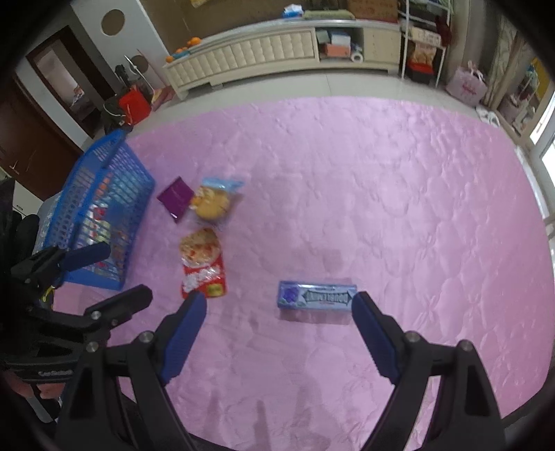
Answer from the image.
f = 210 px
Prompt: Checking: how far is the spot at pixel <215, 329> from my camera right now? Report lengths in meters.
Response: 0.212 m

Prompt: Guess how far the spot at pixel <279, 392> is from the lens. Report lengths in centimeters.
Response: 17.3 cm

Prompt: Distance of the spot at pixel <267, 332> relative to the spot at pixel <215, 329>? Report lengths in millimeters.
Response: 59 mm

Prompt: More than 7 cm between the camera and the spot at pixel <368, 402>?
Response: yes

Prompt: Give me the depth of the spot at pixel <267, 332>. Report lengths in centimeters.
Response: 20.2 cm

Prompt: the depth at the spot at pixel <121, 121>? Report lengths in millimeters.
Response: 1257 mm

